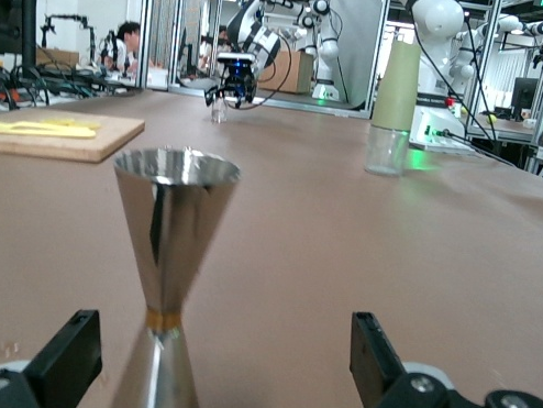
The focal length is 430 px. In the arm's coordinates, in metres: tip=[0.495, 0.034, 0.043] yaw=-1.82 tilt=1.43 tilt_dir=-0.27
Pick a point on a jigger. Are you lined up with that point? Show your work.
Jigger: pixel (176, 191)
Spot straight below the gripper: (227, 319)
Offset right in the image: about -0.022 m
Offset up in the image: about -0.013 m (measured parallel to the ground, though from here the point appears above the landing spot)
Image right, in the arm's axes = (cos(yaw), sin(yaw)) = (cos(-1.82), sin(-1.82)) = (-0.247, -0.969)
Image up, in the arm's axes = (-sin(yaw), cos(yaw)) = (0.969, -0.247)
Move = offset right * image right + offset up * image up = -0.022 * (-0.247, -0.969) + (-0.013) * (0.969, -0.247) = (-0.007, 0.025) m
New position = tip + move = (0.495, 0.034) + (-0.007, 0.025) = (0.488, 0.059) m
Distance to move = sqrt((-0.007)^2 + 0.025^2) = 0.026 m
Lined up (within 0.02 m)? 0.026 >= 0.02, so no
